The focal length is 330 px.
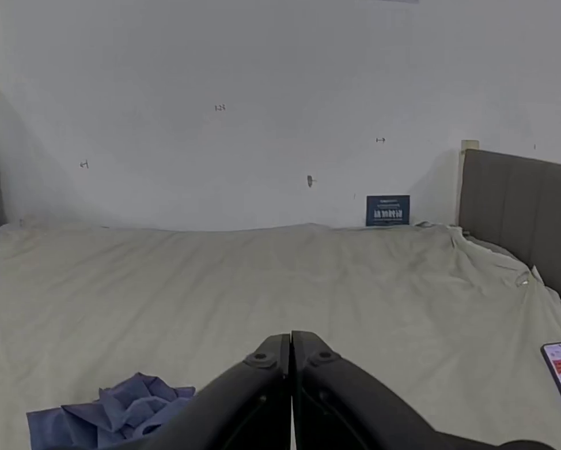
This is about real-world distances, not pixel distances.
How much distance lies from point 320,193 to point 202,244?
483mm

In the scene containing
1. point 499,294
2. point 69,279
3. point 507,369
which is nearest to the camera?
point 507,369

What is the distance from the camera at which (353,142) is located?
117.5 centimetres

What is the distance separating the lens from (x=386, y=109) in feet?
3.706

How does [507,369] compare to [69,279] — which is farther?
[69,279]

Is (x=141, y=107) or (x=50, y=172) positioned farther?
(x=50, y=172)

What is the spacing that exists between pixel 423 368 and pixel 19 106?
1873 millimetres

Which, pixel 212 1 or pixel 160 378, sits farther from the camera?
pixel 212 1

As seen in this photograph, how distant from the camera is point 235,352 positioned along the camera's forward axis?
54.6cm

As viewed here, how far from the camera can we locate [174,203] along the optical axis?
129.0cm

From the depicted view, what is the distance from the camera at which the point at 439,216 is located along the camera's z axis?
48.35 inches

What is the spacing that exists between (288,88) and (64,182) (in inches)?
42.87

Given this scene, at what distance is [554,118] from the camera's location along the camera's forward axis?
1.066m

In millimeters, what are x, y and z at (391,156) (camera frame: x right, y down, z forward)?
(424, -258, 1177)

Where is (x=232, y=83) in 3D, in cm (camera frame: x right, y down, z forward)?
(-18.5, -52.3, 114.2)

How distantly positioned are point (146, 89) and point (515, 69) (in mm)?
1534

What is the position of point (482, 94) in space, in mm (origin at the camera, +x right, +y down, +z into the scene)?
(810, -508, 1076)

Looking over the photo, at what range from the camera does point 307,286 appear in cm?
77.0

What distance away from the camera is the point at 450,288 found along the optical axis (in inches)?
26.89

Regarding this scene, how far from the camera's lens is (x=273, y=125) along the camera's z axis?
117.8 cm

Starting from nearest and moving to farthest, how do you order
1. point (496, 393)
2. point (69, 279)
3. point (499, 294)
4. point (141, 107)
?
point (496, 393)
point (499, 294)
point (69, 279)
point (141, 107)

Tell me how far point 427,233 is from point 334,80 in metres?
0.645

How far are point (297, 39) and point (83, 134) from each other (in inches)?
38.68
